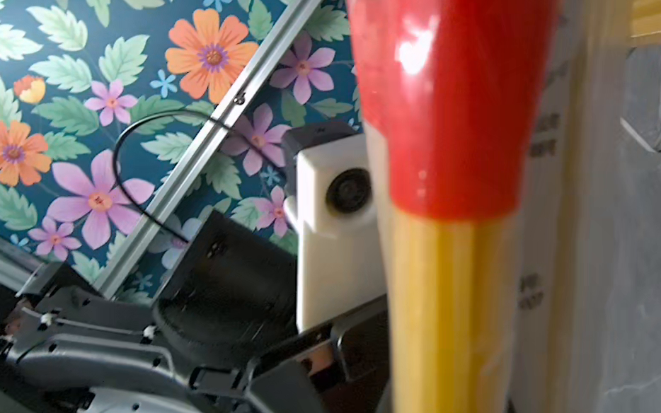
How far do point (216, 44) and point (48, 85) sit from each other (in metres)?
0.22

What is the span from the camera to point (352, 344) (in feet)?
0.70

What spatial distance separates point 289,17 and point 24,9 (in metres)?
0.33

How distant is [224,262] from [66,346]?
19.5 cm

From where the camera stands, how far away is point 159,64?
0.69 metres

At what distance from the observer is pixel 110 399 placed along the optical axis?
0.47m

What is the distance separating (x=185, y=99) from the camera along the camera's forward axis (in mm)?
711

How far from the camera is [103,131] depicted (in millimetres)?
737

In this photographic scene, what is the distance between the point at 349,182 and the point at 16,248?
75.7 cm

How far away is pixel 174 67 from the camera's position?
69.4cm

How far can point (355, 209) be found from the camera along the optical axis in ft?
0.67

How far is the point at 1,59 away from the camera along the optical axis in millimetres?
706

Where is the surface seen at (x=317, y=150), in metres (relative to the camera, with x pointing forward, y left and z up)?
(0.196, 0.003, 0.022)

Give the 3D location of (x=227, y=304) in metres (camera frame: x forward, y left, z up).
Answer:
(0.280, 0.049, -0.046)

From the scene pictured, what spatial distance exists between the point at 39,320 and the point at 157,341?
0.11 meters

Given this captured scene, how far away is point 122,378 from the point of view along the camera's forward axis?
1.308ft

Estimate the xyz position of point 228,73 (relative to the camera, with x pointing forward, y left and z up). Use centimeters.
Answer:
(69.2, 13.4, 17.7)
